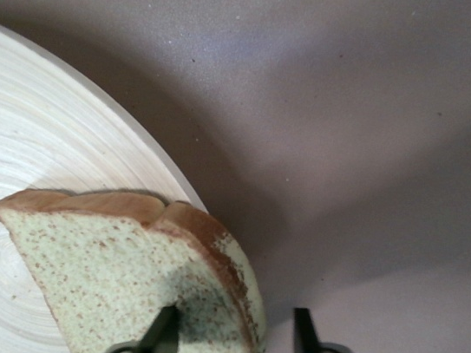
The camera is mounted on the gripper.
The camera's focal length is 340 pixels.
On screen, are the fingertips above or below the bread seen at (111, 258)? Below.
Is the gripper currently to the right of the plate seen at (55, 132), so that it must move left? Yep.
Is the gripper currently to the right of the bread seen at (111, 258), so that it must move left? Yep.
